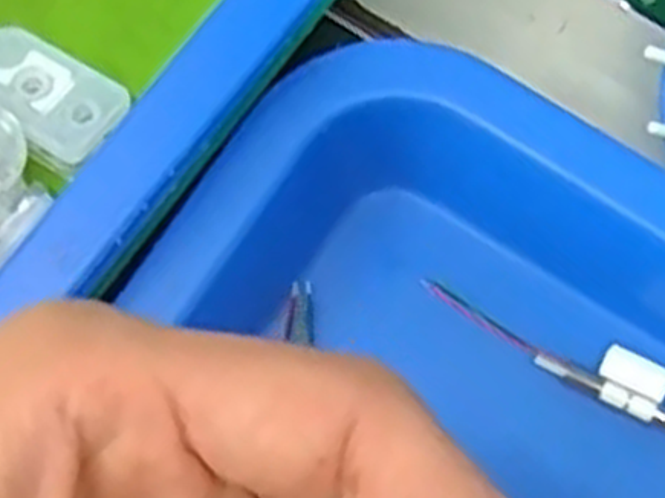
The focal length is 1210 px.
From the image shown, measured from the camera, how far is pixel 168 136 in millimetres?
238

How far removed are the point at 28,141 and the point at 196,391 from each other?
0.12 metres

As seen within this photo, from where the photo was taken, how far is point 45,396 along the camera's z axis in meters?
0.14

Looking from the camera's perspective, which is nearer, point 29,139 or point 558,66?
point 29,139

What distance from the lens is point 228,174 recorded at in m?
0.25

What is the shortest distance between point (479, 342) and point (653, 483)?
0.05 meters

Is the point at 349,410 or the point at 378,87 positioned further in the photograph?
the point at 378,87

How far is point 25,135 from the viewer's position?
0.25 m

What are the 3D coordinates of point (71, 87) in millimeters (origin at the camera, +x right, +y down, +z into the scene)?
(-56, -34, 260)

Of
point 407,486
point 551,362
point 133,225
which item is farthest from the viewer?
point 551,362

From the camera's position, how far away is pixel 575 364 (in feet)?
0.87

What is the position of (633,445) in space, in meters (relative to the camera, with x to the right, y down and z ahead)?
(0.065, 0.042, 0.259)

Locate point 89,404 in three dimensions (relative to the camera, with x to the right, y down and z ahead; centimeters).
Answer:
(-2.8, 1.8, 14.2)

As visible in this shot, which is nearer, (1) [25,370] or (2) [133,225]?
(1) [25,370]

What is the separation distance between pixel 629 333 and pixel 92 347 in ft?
0.51

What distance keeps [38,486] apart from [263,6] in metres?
0.13

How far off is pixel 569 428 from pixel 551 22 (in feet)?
0.32

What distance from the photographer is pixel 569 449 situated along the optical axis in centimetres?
26.2

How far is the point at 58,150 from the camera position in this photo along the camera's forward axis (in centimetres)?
25.6

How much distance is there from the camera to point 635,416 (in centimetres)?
26.0

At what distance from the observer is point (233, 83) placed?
0.24m

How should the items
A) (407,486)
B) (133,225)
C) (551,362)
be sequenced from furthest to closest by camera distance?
1. (551,362)
2. (133,225)
3. (407,486)

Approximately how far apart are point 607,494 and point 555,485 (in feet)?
0.04
